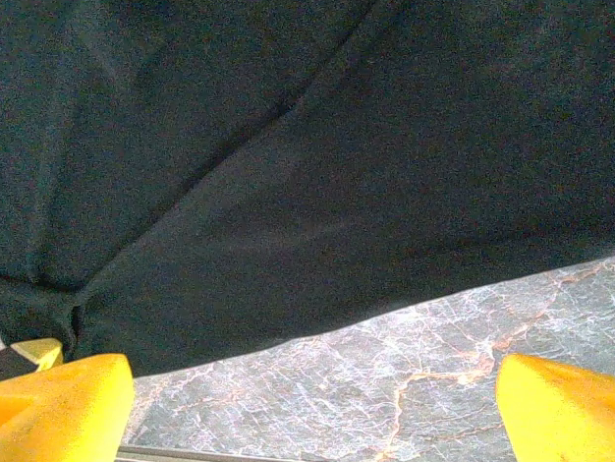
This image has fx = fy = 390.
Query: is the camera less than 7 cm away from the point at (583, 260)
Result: no
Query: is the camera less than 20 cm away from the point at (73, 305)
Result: no
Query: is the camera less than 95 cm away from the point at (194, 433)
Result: yes
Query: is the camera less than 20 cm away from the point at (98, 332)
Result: no
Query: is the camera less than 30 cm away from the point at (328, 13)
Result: yes
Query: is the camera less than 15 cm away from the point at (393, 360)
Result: no
